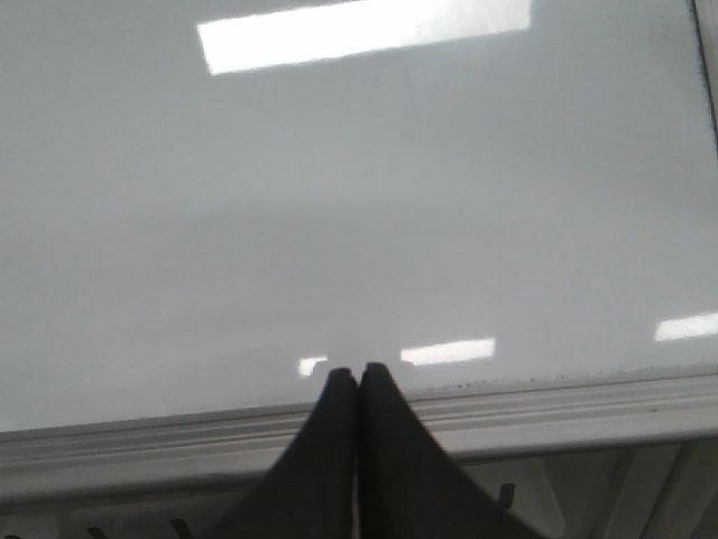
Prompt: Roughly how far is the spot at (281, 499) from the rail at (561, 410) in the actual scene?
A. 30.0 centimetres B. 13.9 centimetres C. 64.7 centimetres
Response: B

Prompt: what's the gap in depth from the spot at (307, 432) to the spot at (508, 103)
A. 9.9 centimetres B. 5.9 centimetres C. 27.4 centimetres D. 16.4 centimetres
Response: A

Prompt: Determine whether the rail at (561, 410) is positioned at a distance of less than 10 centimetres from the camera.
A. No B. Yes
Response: A

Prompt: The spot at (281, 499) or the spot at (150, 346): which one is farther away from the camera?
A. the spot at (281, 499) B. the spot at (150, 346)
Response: B

